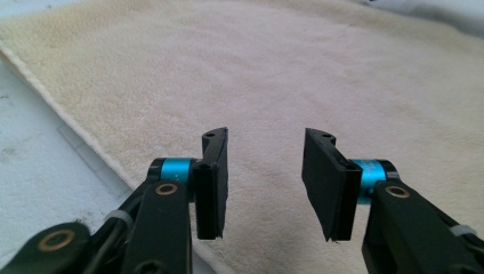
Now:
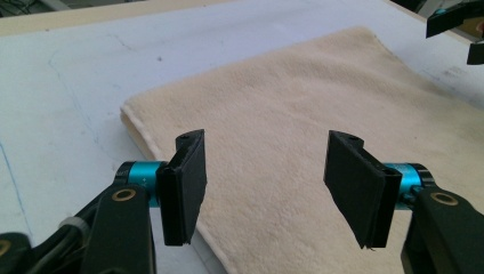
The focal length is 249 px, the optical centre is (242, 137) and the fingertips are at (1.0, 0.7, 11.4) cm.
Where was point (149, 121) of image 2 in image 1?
[19, 44]
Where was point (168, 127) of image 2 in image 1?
[38, 46]
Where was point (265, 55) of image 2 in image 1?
out of view
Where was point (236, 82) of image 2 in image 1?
[119, 8]
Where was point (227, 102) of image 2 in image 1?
[110, 24]
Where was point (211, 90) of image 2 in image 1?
[89, 15]
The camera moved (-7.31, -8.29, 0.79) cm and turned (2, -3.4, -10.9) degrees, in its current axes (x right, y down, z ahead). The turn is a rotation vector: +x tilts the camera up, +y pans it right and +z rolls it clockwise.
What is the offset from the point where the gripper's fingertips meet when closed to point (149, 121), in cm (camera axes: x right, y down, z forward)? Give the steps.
Match in image 1: (19, 44)
Lens distortion: small
Corrected for the turn = (19, 44) rotated by (-2, 3.4, 10.9) degrees = (66, 21)
Disparity in y = 21 − 121 = -100 px
Pixels from centre = 21 − 137 = -116 px
Depth = (focal length × move down − pixels from centre × move ahead) / disparity = (249 × (-8.29) − (-116) × 0.79) / (-100) = (-2064.21 − (-91.64)) / (-100) = -1972.57 / (-100) = 19.7 cm
Right of the camera = (x − centre x) × depth / focal length = (149 − 242) × 19.7 / 249 = -7.4 cm
Down from the camera = (y − centre y) × depth / focal length = (121 − 137) × 19.7 / 249 = -1.3 cm
From the fingertips = (right, down, depth) − fingertips = (-7.4, -1.3, 19.7) − (1.0, 0.7, 11.4) = (-8.4, -2.0, 8.3) cm
Would the fingertips close on that exact spot? no
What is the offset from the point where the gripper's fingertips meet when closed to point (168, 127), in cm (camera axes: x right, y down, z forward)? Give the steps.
Match in image 1: (38, 46)
Lens distortion: small
Corrected for the turn = (38, 46) rotated by (-2, 3.4, 10.9) degrees = (83, 26)
Disparity in y = 26 − 127 = -101 px
Pixels from centre = 26 − 137 = -111 px
Depth = (focal length × move down − pixels from centre × move ahead) / disparity = (249 × (-8.29) − (-111) × 0.79) / (-101) = (-2064.21 − (-87.69)) / (-101) = -1976.52 / (-101) = 19.6 cm
Right of the camera = (x − centre x) × depth / focal length = (168 − 242) × 19.6 / 249 = -5.8 cm
Down from the camera = (y − centre y) × depth / focal length = (127 − 137) × 19.6 / 249 = -0.8 cm
From the fingertips = (right, down, depth) − fingertips = (-5.8, -0.8, 19.6) − (1.0, 0.7, 11.4) = (-6.8, -1.5, 8.2) cm
Would the fingertips close on that exact spot? no
